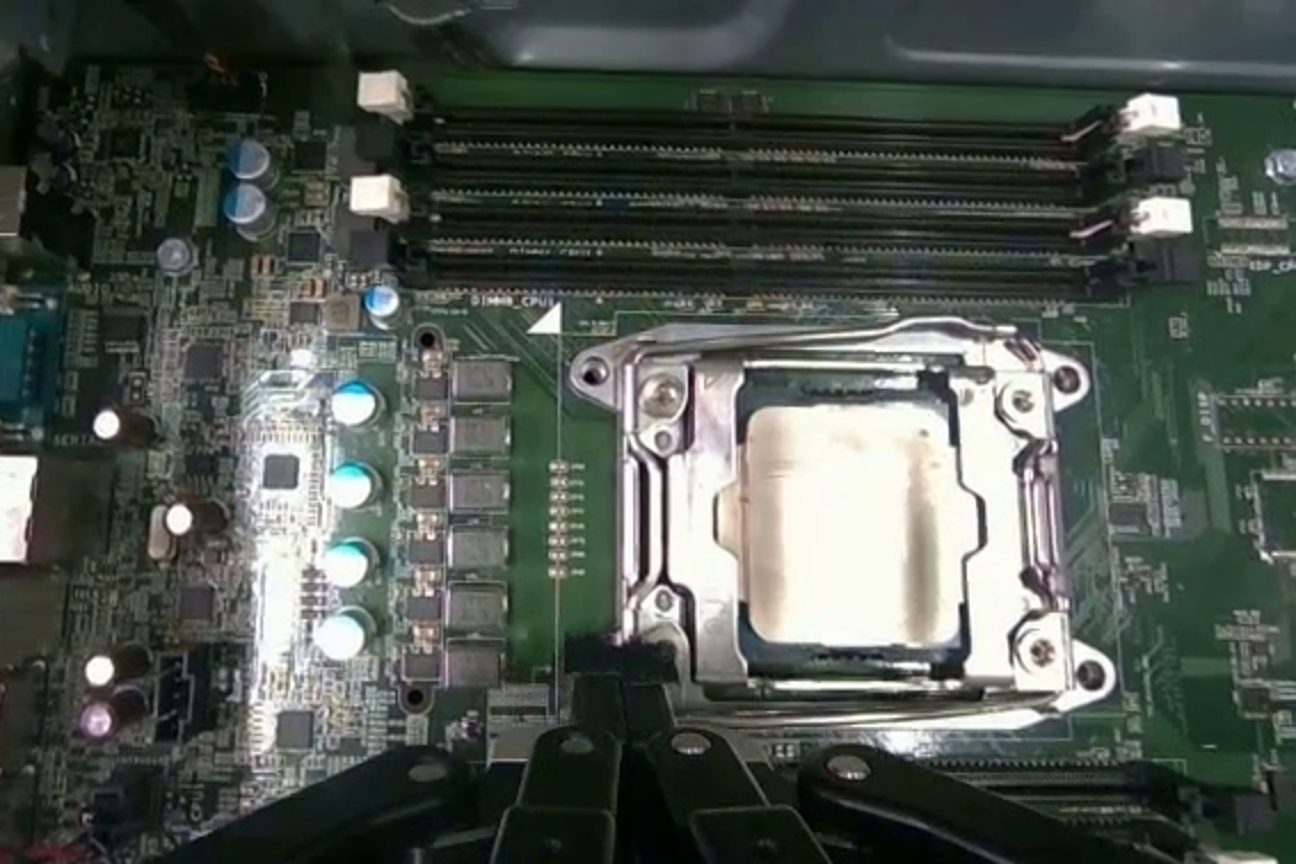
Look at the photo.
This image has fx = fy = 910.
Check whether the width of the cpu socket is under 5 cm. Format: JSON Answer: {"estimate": false}
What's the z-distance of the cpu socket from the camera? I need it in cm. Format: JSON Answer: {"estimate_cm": 16.7}
